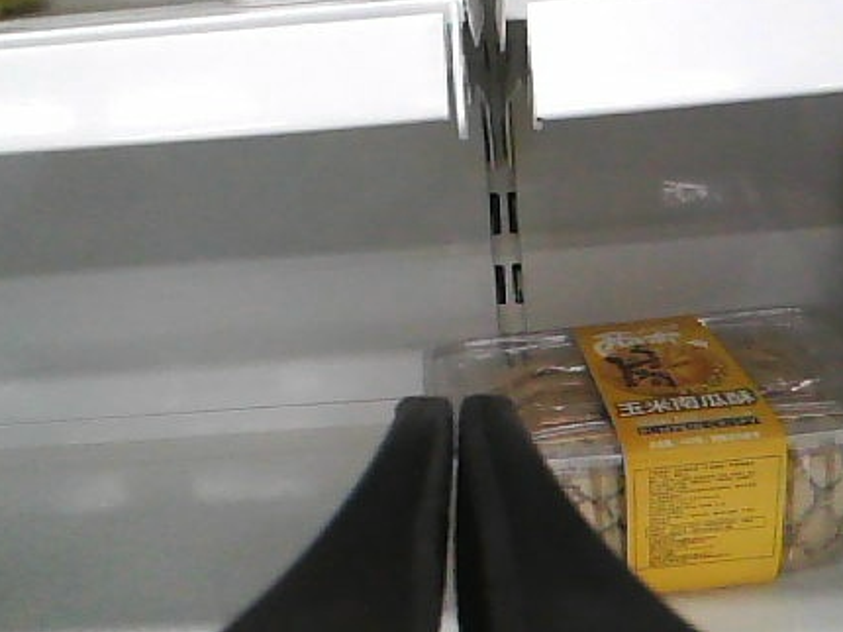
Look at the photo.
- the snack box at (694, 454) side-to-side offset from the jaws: right by 10.7 centimetres
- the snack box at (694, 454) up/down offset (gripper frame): down by 17.9 centimetres
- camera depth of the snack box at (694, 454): 42.9 centimetres
